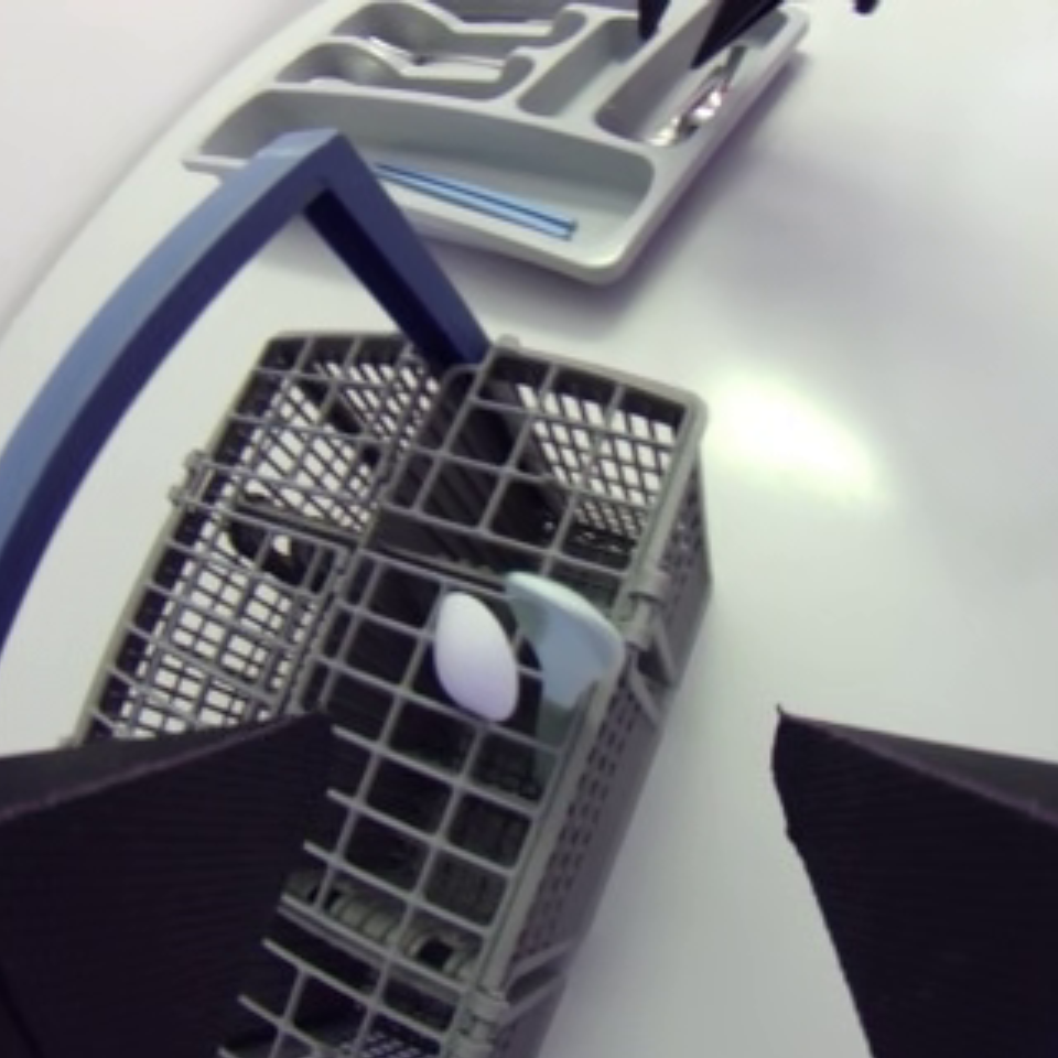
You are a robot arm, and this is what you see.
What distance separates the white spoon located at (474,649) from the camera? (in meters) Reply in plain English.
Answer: From the viewpoint of this photo, the white spoon located at (474,649) is 0.143 meters away.
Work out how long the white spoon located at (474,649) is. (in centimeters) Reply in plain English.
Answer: The estimate for the length of the white spoon located at (474,649) is 2.8 centimeters.
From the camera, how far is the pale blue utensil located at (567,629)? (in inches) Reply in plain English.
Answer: The estimated depth of the pale blue utensil located at (567,629) from the camera is 5.4 inches.
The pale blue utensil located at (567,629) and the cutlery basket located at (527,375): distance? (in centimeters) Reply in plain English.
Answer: The real-world distance between the pale blue utensil located at (567,629) and the cutlery basket located at (527,375) is approximately 9.3 centimeters.
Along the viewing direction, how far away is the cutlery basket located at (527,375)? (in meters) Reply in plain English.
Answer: Relative to the camera, the cutlery basket located at (527,375) sits at a depth of 0.205 meters.
